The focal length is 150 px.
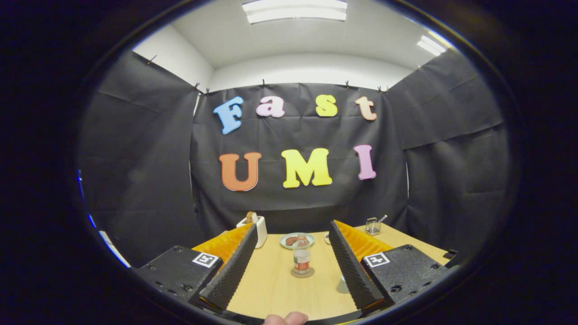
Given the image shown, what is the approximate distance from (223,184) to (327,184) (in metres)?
0.75

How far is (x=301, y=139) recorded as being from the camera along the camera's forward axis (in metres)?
1.09

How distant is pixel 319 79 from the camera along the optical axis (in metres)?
1.39

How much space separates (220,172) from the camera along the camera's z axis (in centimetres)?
101.9

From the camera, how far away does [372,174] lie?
1.04 m

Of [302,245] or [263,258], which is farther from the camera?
[263,258]

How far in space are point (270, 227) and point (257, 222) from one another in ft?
0.76

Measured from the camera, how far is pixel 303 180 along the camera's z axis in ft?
3.32

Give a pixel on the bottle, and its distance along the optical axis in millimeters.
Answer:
(301,255), 424 millimeters

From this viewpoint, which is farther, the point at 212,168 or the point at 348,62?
the point at 348,62

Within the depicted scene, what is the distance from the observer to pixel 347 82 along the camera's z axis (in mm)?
1233

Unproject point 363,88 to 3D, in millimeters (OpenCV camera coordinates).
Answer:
(749, -979, 1227)

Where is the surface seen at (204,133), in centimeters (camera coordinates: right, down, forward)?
(-72.7, -32.6, 102.1)

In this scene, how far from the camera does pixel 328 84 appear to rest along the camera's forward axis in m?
1.21

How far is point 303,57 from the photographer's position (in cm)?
155.4

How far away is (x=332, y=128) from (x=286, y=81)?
0.73 metres

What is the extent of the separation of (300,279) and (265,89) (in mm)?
1549

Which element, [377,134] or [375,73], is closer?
[377,134]

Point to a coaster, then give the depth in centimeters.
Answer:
(302, 273), 43.4 centimeters
